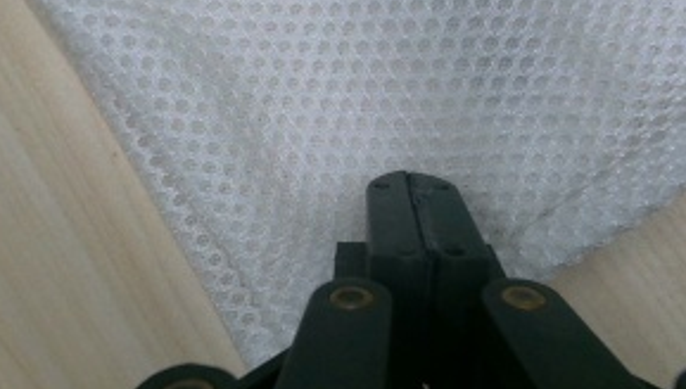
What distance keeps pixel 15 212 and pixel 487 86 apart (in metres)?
0.108

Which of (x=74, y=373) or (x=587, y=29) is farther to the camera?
(x=74, y=373)

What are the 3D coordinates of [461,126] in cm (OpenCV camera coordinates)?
(2.3, -1.3, 10.0)

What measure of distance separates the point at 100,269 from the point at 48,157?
0.028m

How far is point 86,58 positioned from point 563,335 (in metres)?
0.108

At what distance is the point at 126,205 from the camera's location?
0.387ft

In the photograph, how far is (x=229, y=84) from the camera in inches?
4.38

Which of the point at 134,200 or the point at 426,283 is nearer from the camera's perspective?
the point at 426,283

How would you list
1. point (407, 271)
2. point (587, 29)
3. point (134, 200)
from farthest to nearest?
point (134, 200) > point (587, 29) > point (407, 271)

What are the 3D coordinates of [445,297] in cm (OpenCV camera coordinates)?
(1.3, 1.3, 6.7)

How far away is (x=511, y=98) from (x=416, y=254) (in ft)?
0.151

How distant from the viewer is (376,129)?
10.4cm

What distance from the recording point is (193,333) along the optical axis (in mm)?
117

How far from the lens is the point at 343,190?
0.103m

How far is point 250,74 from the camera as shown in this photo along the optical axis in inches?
4.38

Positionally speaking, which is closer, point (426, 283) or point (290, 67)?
point (426, 283)

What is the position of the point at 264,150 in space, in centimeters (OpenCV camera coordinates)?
(-1.7, -0.9, 11.2)

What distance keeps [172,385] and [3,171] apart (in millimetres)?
96

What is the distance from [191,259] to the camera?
0.373 ft

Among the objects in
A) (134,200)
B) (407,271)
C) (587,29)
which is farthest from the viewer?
(134,200)

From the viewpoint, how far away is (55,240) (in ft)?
0.392

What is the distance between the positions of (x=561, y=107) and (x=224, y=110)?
0.068m

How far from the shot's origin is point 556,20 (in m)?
0.101
